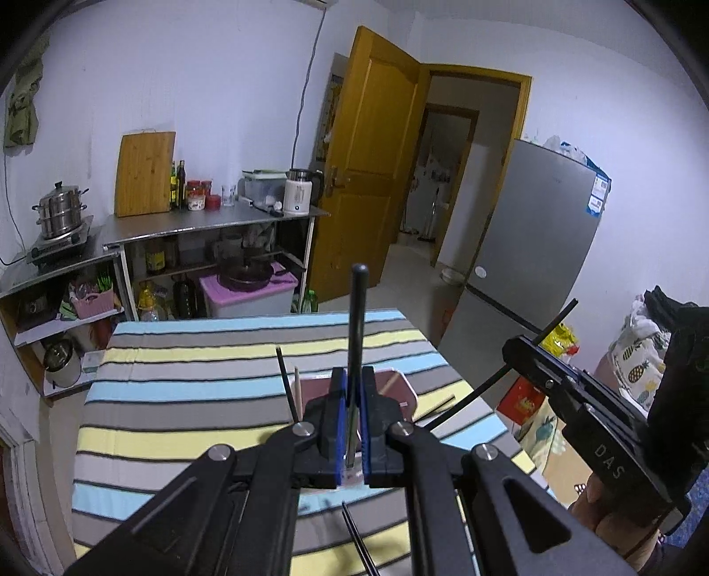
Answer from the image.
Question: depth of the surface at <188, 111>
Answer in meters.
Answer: 0.98 m from the camera.

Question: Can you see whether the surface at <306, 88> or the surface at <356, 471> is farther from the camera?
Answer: The surface at <306, 88>, it's more distant.

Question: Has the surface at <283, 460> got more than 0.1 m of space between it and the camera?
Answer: no

